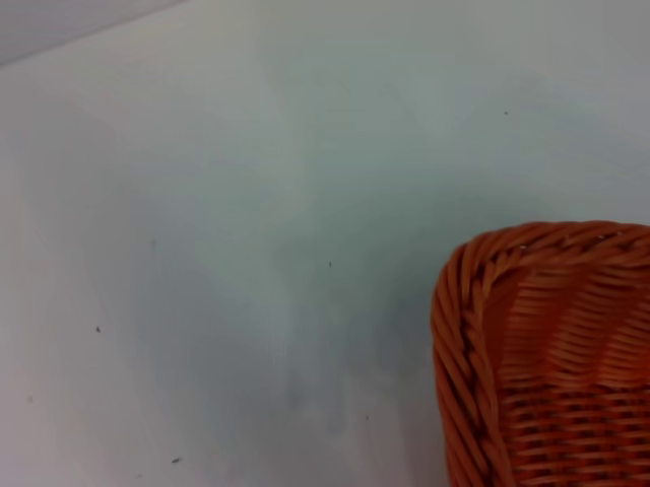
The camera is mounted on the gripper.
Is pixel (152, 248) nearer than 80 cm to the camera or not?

yes

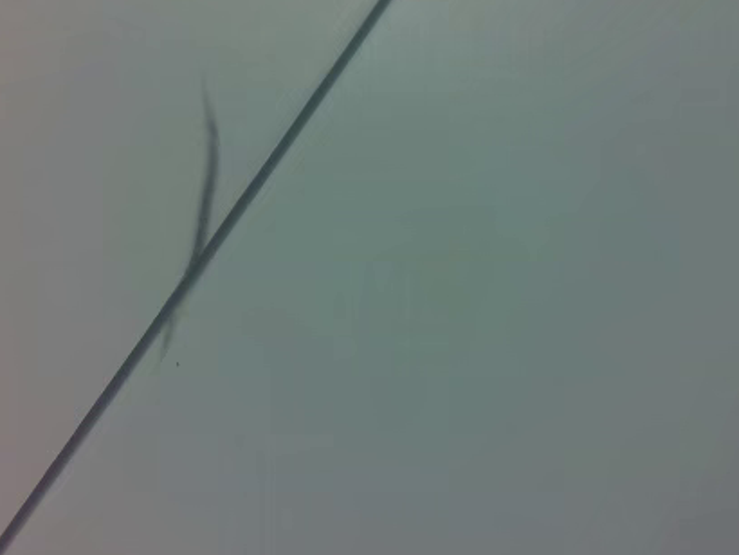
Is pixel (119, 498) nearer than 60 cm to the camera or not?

yes

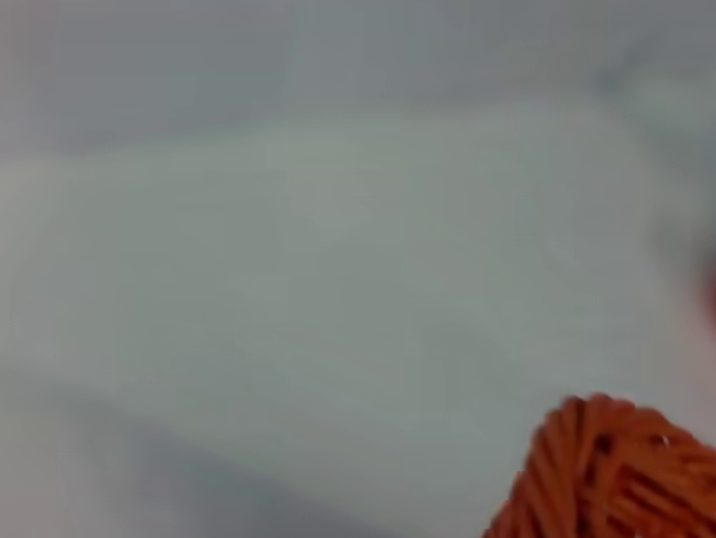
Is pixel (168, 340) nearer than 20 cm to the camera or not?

no

